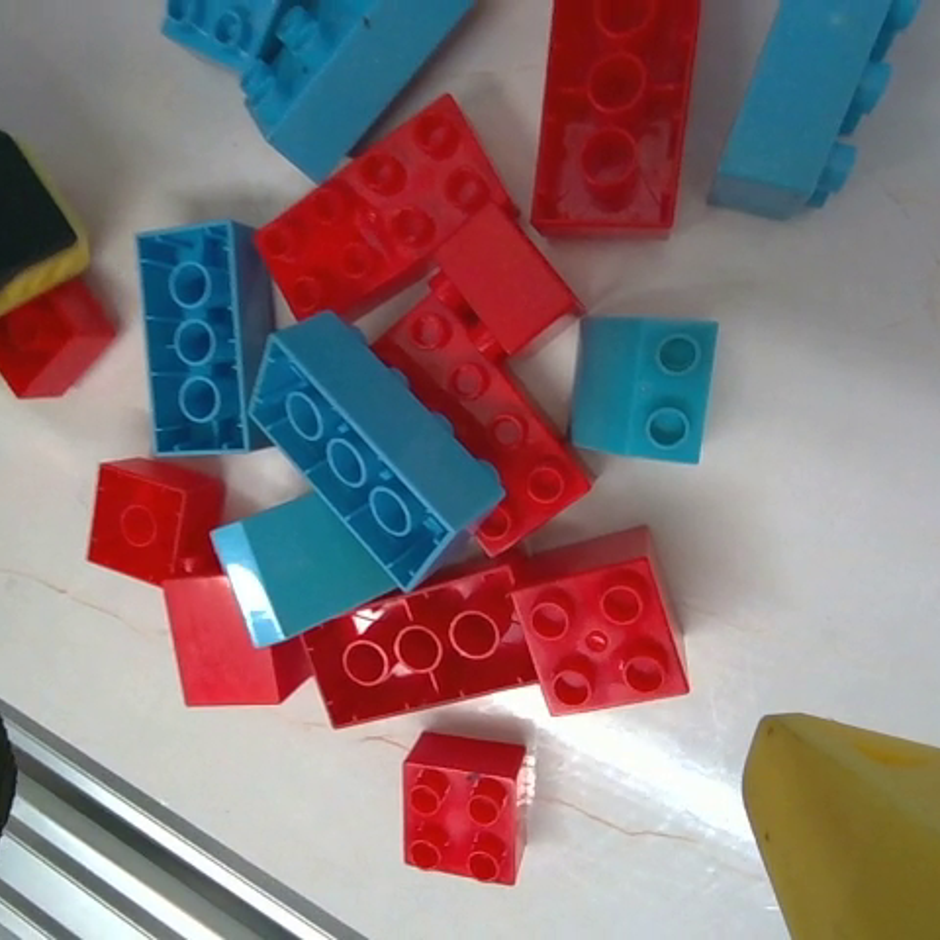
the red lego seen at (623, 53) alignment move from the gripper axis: right by 2.2 inches, up by 3.1 inches
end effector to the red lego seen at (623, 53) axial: 4.9 inches
